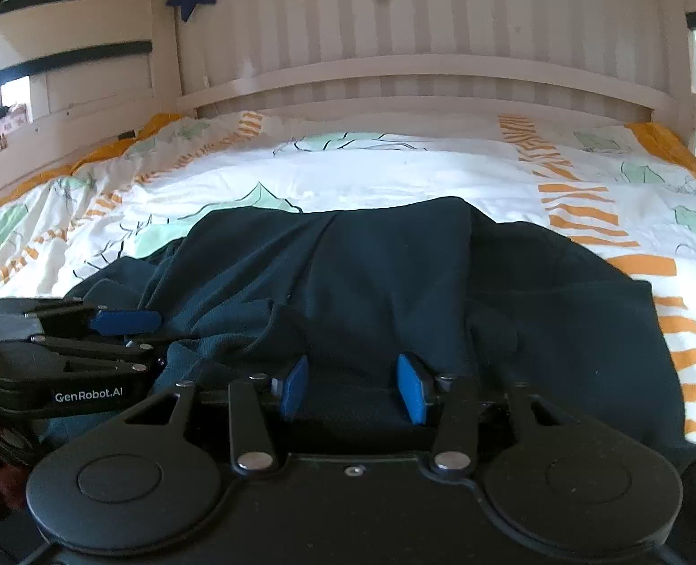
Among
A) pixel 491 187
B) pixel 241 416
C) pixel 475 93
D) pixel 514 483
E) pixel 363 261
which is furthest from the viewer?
pixel 475 93

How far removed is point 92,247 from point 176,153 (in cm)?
57.4

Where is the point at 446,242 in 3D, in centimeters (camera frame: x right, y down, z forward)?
(5.0, -2.0, 16.3)

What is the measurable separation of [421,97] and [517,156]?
500 millimetres

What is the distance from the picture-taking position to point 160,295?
0.207 metres

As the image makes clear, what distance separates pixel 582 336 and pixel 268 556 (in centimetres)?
16.9

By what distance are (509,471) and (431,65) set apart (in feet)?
3.450

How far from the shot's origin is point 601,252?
0.205 m

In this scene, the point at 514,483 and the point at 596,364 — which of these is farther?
the point at 596,364

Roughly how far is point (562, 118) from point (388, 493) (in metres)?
1.046

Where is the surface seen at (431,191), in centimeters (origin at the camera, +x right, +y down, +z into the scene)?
(10.3, -11.3, 39.2)

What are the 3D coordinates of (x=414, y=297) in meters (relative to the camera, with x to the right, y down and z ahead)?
(0.030, 0.007, 0.147)

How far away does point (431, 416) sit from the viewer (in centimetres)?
8.8

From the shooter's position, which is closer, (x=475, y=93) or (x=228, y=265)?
(x=228, y=265)

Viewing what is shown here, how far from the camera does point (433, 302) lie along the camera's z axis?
137 millimetres

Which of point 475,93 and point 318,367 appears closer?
point 318,367

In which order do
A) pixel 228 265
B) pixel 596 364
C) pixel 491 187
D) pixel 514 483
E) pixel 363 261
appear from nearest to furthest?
pixel 514 483 → pixel 596 364 → pixel 363 261 → pixel 228 265 → pixel 491 187

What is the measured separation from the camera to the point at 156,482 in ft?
0.145

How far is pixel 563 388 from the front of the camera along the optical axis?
4.69 inches

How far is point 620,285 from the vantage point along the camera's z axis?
0.520 ft

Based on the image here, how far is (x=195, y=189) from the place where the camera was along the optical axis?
503 millimetres

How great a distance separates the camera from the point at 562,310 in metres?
0.156

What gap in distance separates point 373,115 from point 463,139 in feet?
1.148
